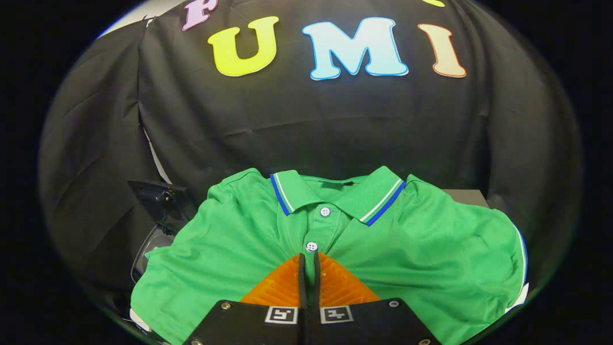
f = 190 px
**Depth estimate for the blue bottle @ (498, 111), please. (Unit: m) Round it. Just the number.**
not in frame

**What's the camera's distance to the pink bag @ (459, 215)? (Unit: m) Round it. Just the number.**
pink bag not found

**Give the pixel coordinates of the green polo shirt.**
(400, 241)

**Compute the norm of the vector from the spot at pixel (245, 108) to the spot at pixel (164, 166). (Unit: m) Round it. Just the number.**
0.57

